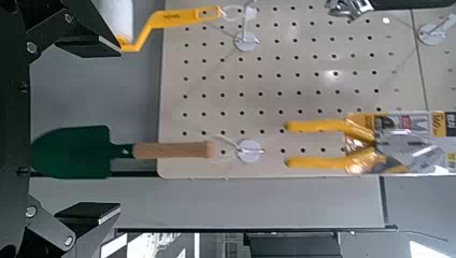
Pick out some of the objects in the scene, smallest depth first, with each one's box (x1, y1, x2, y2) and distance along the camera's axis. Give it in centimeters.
1. yellow handled pliers: [285, 119, 387, 173]; 25.7 cm
2. yellow handled pliers: [116, 5, 223, 53]; 30.1 cm
3. white pegboard hook: [211, 134, 266, 163]; 33.9 cm
4. beige pegboard: [414, 6, 456, 111]; 35.0 cm
5. white pegboard hook: [418, 13, 456, 45]; 35.5 cm
6. beige pegboard: [158, 0, 425, 178]; 36.0 cm
7. white pegboard hook: [233, 0, 260, 52]; 36.9 cm

